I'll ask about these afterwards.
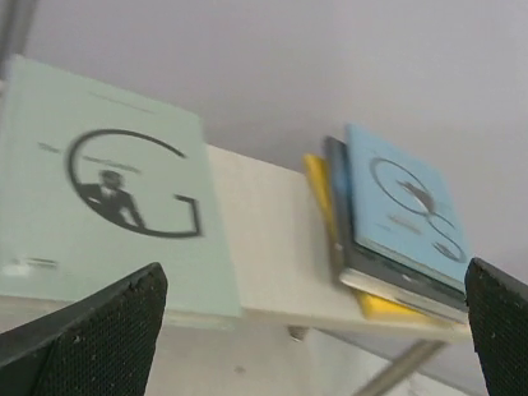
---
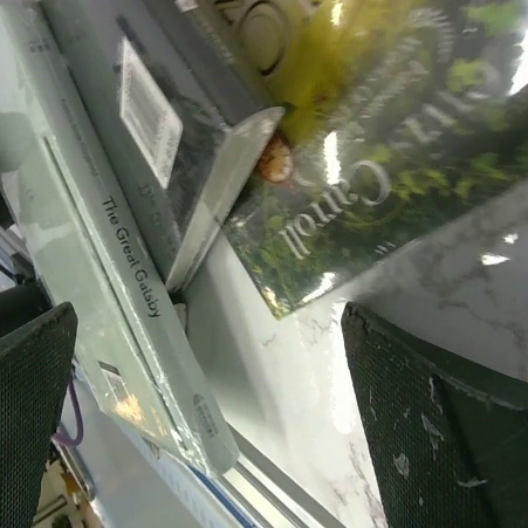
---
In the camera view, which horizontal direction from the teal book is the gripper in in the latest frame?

right

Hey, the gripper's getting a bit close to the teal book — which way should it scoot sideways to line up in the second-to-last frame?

left

